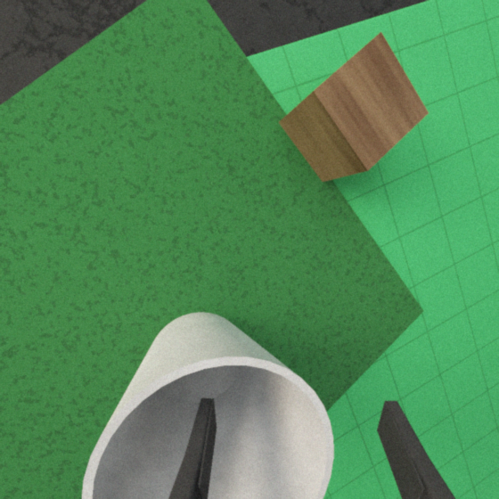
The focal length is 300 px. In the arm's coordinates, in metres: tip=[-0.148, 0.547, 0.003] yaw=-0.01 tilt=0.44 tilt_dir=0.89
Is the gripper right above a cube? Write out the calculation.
Cube: at (355, 113)
Where the gripper would land: (284, 395)
Offset right in the picture ≈ 0.044 m
Offset up in the picture ≈ 0.137 m
Picture right, in the arm's axes = (cos(yaw), sin(yaw)) = (cos(-0.01), sin(-0.01)) = (1.000, -0.010)
Picture up, in the arm's axes = (-sin(yaw), cos(yaw)) = (0.010, 1.000)
Move = offset right · picture right + offset up · picture up = 0.044 · (1.000, -0.010) + 0.137 · (0.010, 1.000) = (0.045, 0.137) m
Goal = tip + move = (-0.148, 0.547) + (0.045, 0.137) = (-0.103, 0.684) m
Distance to move = √(0.045² + 0.137²) = 0.144 m
Lined up (within 0.02 m)? 0.144 ≥ 0.02, so no
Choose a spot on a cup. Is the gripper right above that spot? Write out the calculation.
Cup: at (250, 419)
Where the gripper would land: (284, 395)
Offset right in the picture ≈ -0.011 m
Offset up in the picture ≈ -0.027 m
Picture right, in the arm's axes = (cos(yaw), sin(yaw)) = (cos(-0.01), sin(-0.01)) = (1.000, -0.010)
Picture up, in the arm's axes = (-sin(yaw), cos(yaw)) = (0.010, 1.000)
Move = offset right · picture right + offset up · picture up = -0.011 · (1.000, -0.010) + (-0.027) · (0.010, 1.000) = (-0.011, -0.027) m
Goal = tip + move = (-0.148, 0.547) + (-0.011, -0.027) = (-0.159, 0.520) m
Distance to move = √((-0.011)² + (-0.027)²) = 0.029 m
Lined up (within 0.02 m)? 0.029 ≥ 0.02, so no
